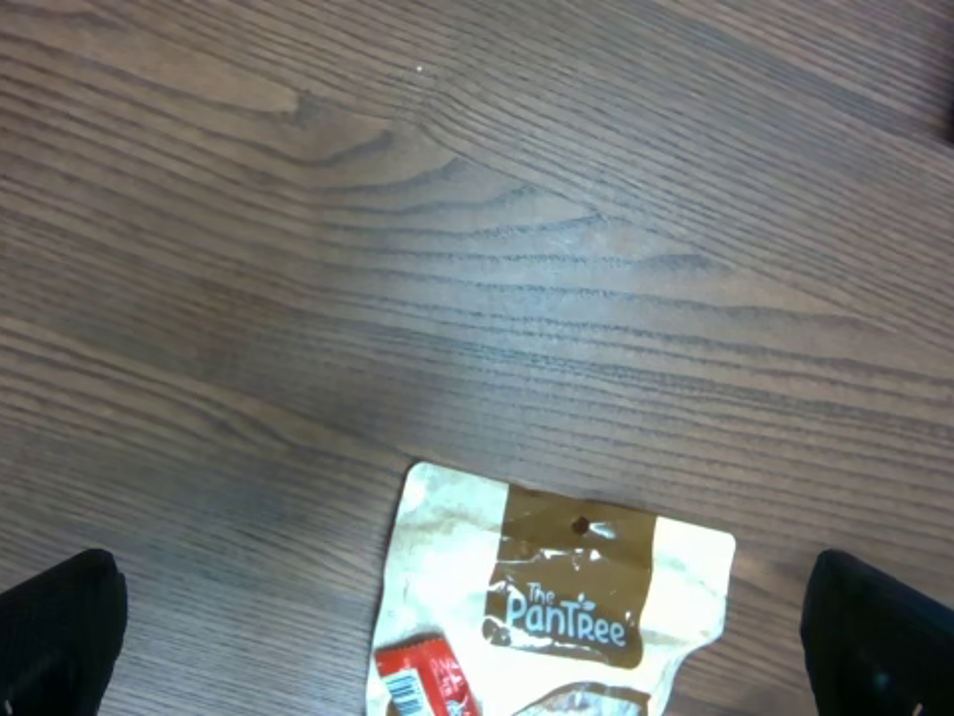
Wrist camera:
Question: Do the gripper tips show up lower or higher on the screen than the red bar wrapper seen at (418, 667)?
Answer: higher

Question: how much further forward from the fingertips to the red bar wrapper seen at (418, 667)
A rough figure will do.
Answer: 5 in

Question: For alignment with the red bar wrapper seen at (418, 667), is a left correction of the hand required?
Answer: yes

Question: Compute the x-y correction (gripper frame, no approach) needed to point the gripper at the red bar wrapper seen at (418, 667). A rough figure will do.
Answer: 1 in left, 7 in down

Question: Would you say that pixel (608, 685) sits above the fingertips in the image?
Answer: no

